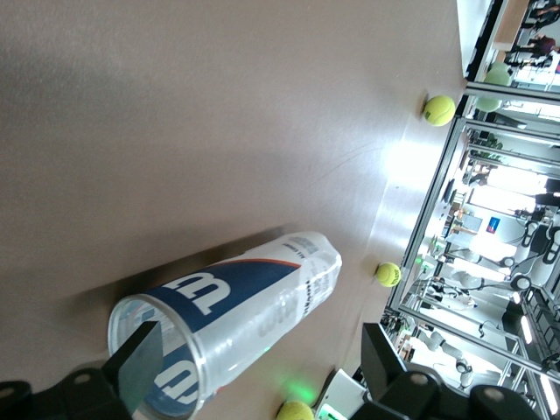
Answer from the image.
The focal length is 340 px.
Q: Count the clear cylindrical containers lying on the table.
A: There is one clear cylindrical container on the table.
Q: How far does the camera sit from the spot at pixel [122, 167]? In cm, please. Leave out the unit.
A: 18
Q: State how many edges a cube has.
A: A cube has twelve edges.
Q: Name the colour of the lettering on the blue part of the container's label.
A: White
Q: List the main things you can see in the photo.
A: Tennis balls, a tennis ball can, a table, black gripper fingers, robot arms, metal framing, people
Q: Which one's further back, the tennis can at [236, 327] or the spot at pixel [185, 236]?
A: spot at pixel [185, 236]
